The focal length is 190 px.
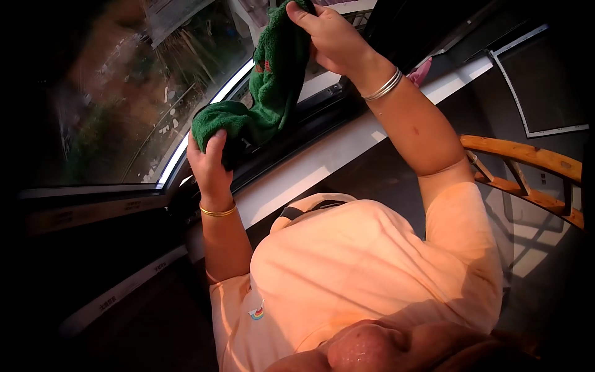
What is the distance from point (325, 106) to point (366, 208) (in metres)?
0.28

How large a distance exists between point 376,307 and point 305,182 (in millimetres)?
386

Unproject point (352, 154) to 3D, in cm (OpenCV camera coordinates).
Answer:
(13.4, -9.3, 52.0)

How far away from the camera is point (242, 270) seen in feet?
1.03

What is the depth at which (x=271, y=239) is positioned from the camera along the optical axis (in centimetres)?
29.2

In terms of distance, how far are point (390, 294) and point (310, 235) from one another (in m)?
0.14

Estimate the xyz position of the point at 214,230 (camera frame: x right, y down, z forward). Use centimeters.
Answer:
(-15.1, 7.2, 28.5)

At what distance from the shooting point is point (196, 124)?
0.21 metres

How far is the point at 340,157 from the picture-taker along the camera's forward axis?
51.7 centimetres

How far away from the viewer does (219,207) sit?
0.874 feet

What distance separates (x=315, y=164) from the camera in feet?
1.67

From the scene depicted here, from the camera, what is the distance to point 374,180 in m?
2.30

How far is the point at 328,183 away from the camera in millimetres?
2362

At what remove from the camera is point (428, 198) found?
256mm

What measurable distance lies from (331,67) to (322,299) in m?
0.28

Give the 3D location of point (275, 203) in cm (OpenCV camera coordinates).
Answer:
(-7.9, 4.3, 51.1)

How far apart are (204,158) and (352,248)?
227mm

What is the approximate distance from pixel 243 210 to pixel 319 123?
0.30 metres
